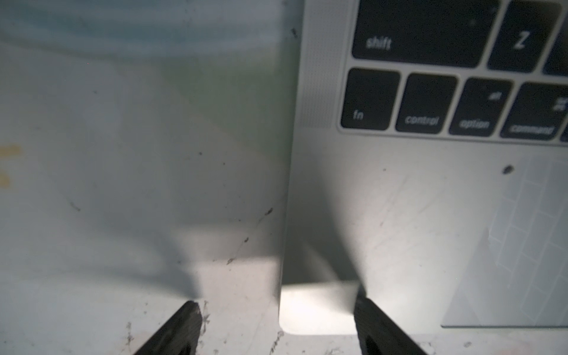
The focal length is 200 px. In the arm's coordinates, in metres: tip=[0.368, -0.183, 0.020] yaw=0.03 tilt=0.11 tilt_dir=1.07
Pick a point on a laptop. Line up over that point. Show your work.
Laptop: pixel (427, 215)
Spot straight below the gripper: (278, 302)
Gap right in the picture ≈ 0.060 m
Gap up in the picture ≈ 0.043 m
Picture right, in the arm's axes = (cos(yaw), sin(yaw)) = (cos(0.03), sin(0.03)) = (1.000, 0.030)
Picture up, in the arm's axes = (-sin(yaw), cos(yaw)) = (-0.030, 1.000)
Move = gap right · picture right + gap up · picture up = 0.060 · (1.000, 0.030) + 0.043 · (-0.030, 1.000) = (0.059, 0.045) m
New position = tip + move = (0.368, -0.183) + (0.059, 0.045) = (0.427, -0.138) m
Length of the move = √(0.059² + 0.045²) = 0.074 m
Lined up before the move (within 0.02 m)? 0.074 ≥ 0.02, so no
